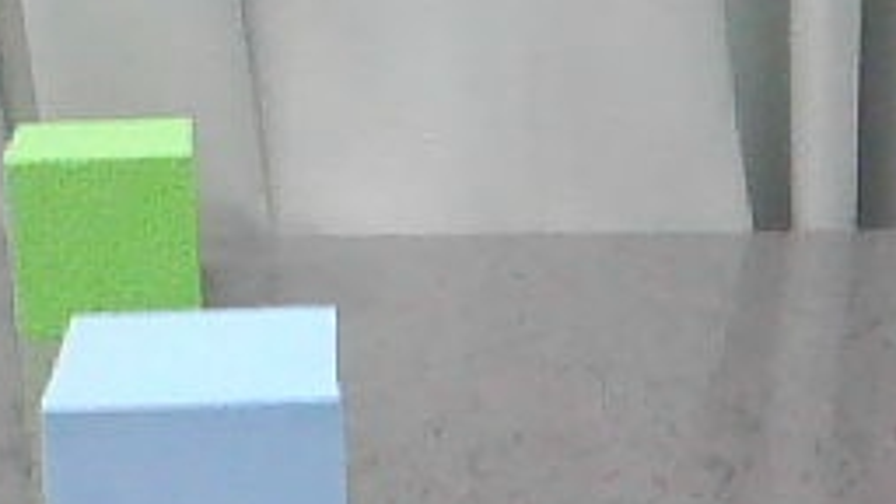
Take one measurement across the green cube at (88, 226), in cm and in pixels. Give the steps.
Physical size ≈ 6.0 cm
Opposite edges: (13, 233), (197, 218)
Apparent size = √((197 - 13)² + (233 - 218)²) = 185 px
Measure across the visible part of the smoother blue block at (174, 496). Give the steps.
Physical size ≈ 5.9 cm
Opposite edges: (48, 502), (345, 490)
Apparent size = √((345 - 48)² + (502 - 490)²) = 297 px
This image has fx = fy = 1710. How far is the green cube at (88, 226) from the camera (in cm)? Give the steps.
Depth = focal length × physical size / apparent size = 1710 × 6.0 / 185 = 55.5 cm
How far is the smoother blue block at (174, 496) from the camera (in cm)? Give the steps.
Depth = focal length × physical size / apparent size = 1710 × 5.9 / 297 = 34.0 cm
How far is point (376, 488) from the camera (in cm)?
45.3
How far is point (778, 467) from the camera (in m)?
0.46
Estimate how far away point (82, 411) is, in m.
0.34
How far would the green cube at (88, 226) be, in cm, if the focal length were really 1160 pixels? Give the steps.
Depth = focal length × physical size / apparent size = 1160 × 6.0 / 185 = 37.6 cm
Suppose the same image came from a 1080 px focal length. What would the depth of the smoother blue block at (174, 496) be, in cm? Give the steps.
Depth = focal length × physical size / apparent size = 1080 × 5.9 / 297 = 21.5 cm
